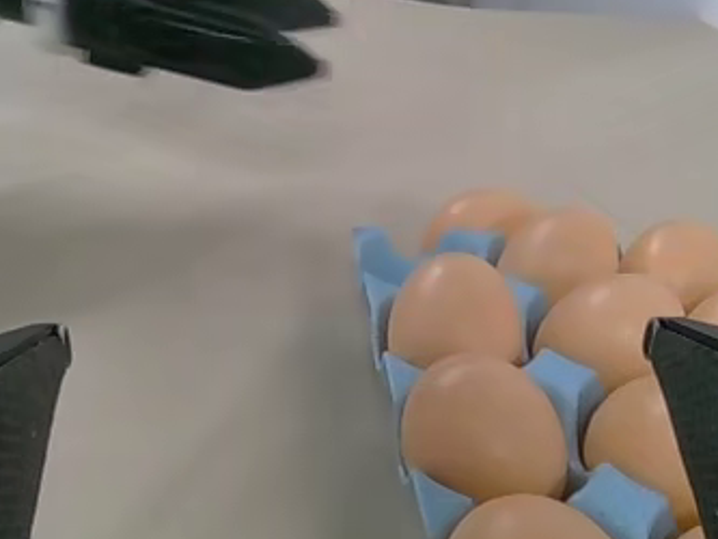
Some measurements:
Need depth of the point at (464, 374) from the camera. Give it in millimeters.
~229 millimeters
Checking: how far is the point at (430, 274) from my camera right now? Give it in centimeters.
~27.2 centimeters
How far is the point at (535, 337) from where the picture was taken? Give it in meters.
~0.280 meters
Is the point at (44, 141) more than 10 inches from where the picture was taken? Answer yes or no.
yes
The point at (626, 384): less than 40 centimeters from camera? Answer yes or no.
yes
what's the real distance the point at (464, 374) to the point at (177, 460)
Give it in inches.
~3.4 inches
